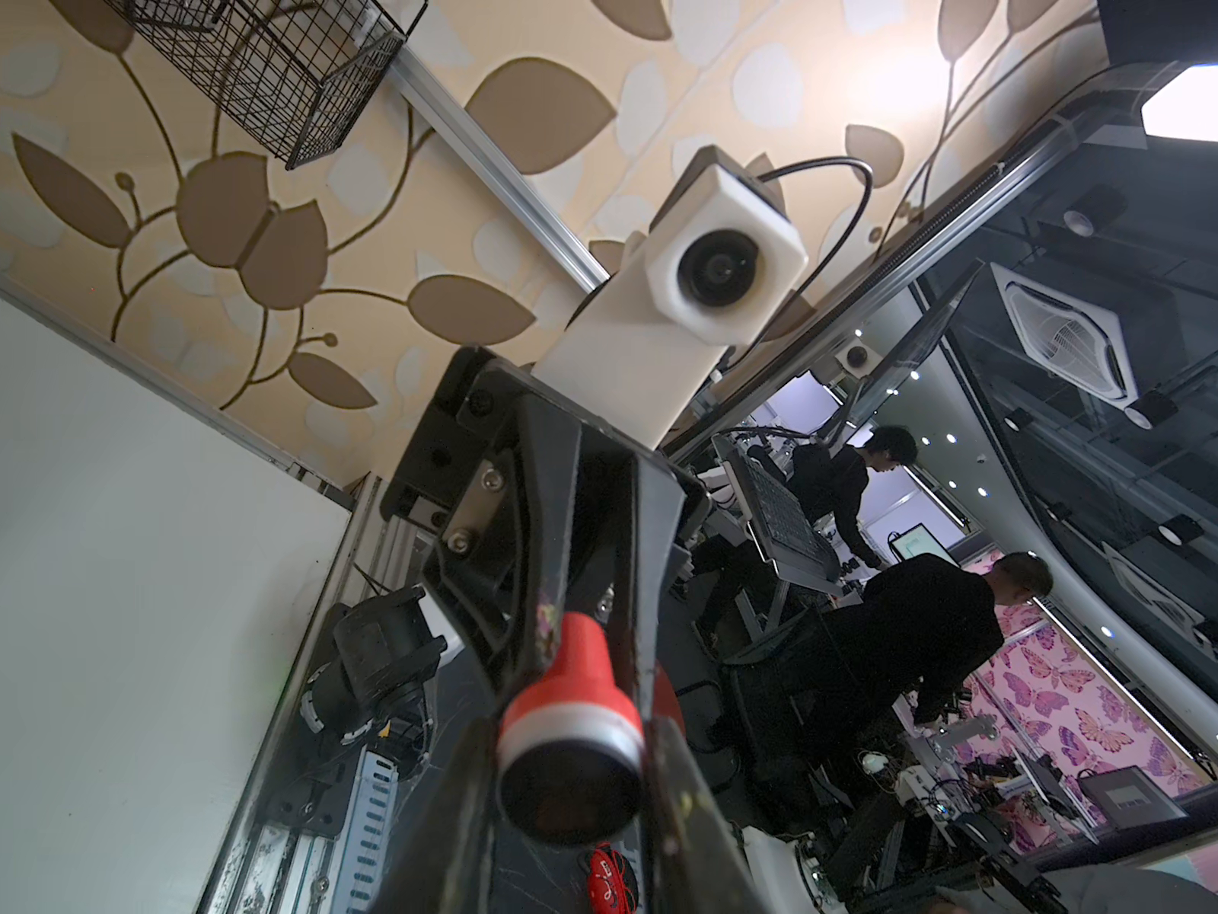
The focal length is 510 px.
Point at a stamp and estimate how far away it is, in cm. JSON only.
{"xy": [575, 672], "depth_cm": 9.1}
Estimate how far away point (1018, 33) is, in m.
0.50
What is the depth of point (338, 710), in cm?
44.4
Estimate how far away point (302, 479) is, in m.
0.65
